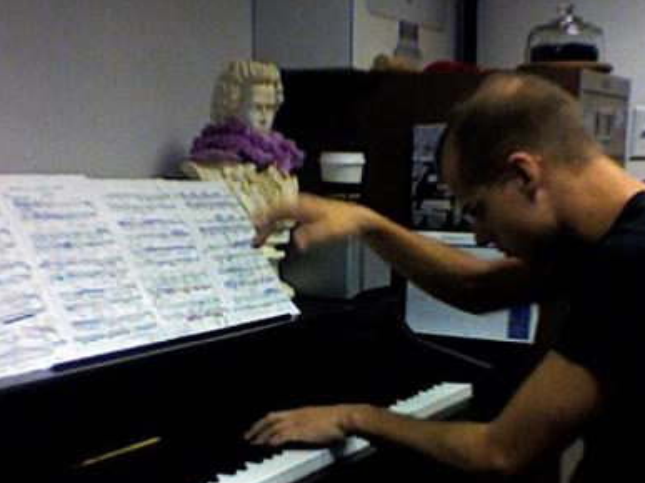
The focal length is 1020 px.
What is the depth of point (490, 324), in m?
2.180
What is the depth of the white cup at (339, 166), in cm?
207.8
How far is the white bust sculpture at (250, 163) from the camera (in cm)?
177.7
